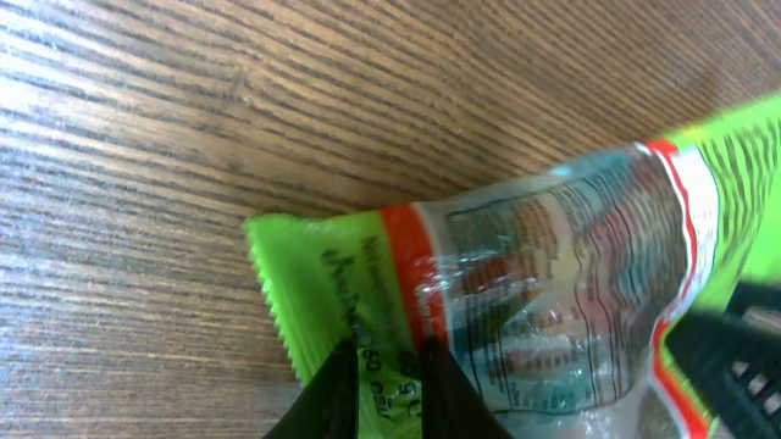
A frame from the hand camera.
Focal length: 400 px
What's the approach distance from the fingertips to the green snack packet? Around 1.7 cm
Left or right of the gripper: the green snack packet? Right
